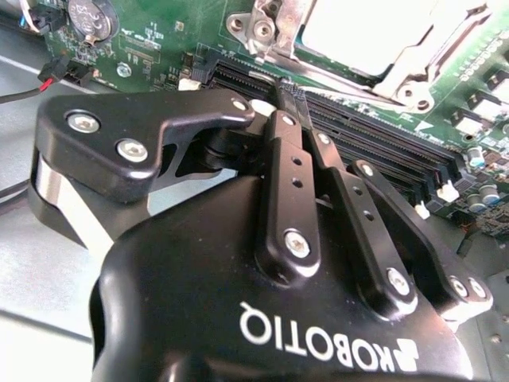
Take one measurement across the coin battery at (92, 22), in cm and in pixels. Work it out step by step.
Physical span: about 2.3 cm
Endpoints: (71, 22), (118, 22)
Span in pixels = 118 - 71 = 47 px
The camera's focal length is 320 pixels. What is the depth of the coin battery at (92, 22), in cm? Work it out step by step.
Distance = focal length * physical span / span in pixels = 320 * 2.3 / 47 = 15.7 cm
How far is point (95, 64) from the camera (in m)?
0.171
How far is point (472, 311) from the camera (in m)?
0.077
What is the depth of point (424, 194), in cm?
17.7
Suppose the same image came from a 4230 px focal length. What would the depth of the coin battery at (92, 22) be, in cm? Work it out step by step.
Distance = focal length * physical span / span in pixels = 4230 * 2.3 / 47 = 207.0 cm
